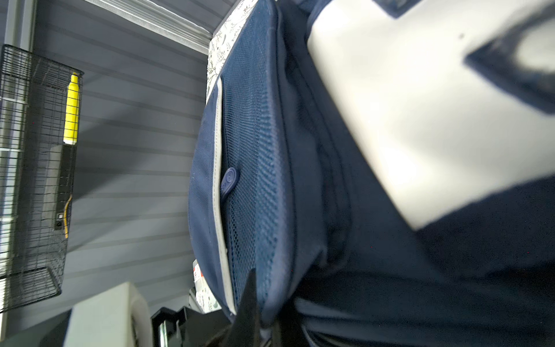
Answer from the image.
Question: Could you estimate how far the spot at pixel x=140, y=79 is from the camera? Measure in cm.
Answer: Roughly 52.2cm

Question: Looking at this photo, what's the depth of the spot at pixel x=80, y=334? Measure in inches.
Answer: Roughly 2.7in

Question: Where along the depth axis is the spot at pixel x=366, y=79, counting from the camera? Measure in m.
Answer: Roughly 0.084m

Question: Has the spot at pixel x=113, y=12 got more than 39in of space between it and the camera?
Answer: No

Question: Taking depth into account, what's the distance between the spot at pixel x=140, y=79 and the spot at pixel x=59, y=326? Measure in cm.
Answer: Roughly 59.4cm

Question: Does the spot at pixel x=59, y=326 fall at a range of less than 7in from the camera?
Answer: Yes

